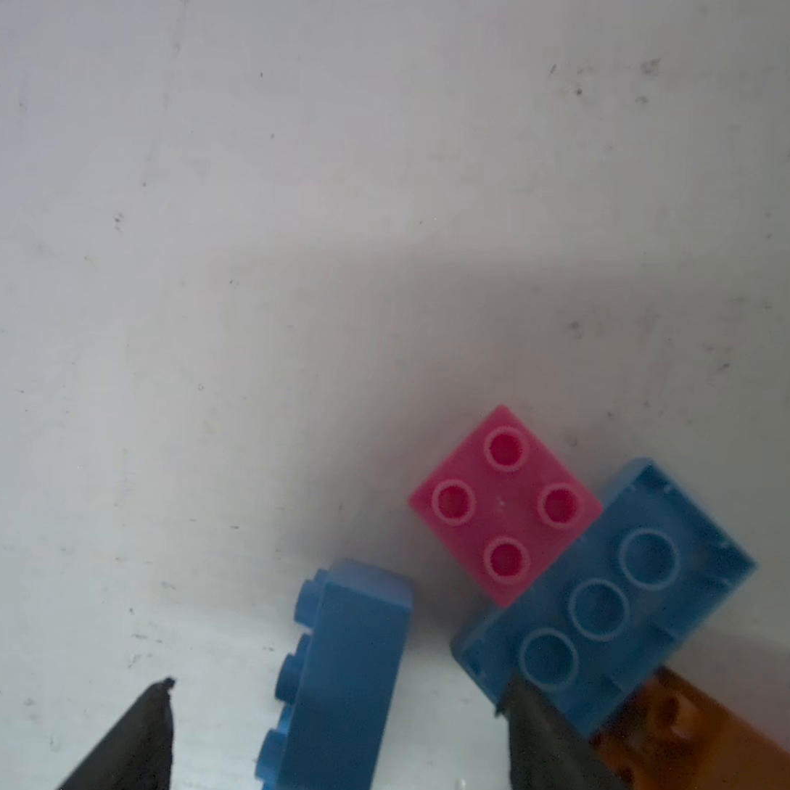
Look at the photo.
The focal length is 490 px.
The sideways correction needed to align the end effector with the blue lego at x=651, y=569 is 0.07 m to the right.
